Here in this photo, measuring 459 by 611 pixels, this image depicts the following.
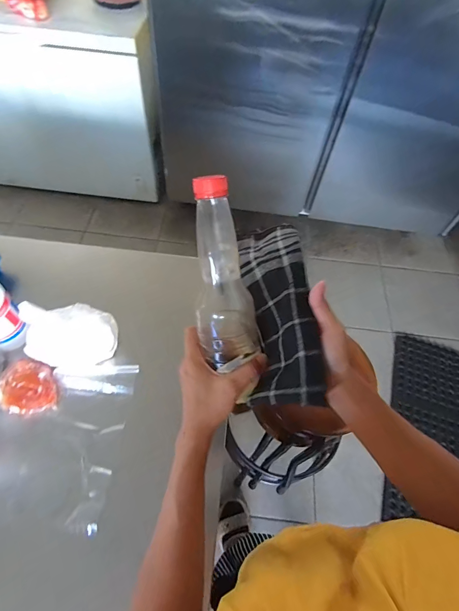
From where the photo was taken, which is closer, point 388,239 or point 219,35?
point 219,35

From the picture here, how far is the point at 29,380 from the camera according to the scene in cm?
49.8

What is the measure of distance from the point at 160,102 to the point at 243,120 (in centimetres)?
36.0

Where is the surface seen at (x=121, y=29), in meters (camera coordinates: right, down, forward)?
(-0.457, -1.168, 1.377)

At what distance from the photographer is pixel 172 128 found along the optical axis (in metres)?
1.449

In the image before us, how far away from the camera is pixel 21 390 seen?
1.617 feet

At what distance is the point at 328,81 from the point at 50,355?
1357mm

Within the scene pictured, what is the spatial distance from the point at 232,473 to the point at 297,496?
0.235 meters

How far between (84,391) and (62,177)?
5.440 ft

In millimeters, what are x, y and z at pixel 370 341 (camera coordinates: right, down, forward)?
(627, 157, 1506)

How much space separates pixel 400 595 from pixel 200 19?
1.545 metres

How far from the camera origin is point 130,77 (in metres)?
1.338

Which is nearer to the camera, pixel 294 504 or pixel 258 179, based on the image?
pixel 294 504

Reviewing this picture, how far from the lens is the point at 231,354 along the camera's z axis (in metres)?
0.431

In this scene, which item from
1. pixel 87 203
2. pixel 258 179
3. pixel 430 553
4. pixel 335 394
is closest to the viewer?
pixel 430 553

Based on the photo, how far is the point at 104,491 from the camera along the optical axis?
461mm

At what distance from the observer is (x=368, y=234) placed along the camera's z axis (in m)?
1.757

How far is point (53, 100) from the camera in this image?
1.514m

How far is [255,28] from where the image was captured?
3.889 ft

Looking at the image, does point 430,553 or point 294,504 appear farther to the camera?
point 294,504

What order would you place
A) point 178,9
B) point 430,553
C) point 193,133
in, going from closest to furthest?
point 430,553 → point 178,9 → point 193,133

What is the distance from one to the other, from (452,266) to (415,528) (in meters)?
1.841

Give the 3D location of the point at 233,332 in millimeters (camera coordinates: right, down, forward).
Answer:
(4, 33, 410)
